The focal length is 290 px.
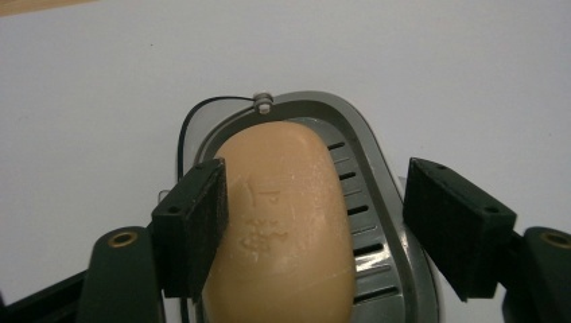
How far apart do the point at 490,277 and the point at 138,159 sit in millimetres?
181

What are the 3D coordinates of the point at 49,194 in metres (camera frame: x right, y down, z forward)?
(-0.137, 0.019, 0.168)

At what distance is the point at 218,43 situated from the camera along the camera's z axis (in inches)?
9.27

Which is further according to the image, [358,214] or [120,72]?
[120,72]

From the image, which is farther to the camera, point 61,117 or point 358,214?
point 61,117

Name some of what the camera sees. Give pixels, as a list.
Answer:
- soap bar [286,222]

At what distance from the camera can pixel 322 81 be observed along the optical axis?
215mm

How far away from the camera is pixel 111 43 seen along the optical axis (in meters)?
0.235

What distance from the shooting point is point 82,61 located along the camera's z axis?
225mm

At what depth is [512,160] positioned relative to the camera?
0.181m

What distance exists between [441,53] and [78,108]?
273 millimetres

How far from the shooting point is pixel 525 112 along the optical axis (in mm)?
201

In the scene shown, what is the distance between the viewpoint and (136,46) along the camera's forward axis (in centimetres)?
23.4

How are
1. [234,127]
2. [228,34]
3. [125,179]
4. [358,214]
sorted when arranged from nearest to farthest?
[358,214], [234,127], [125,179], [228,34]

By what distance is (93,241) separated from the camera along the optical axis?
15.5 centimetres

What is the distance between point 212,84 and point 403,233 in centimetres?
16.6

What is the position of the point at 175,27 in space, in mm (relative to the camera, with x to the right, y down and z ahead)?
(-93, -114, 246)

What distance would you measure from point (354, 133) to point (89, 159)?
16.1 centimetres
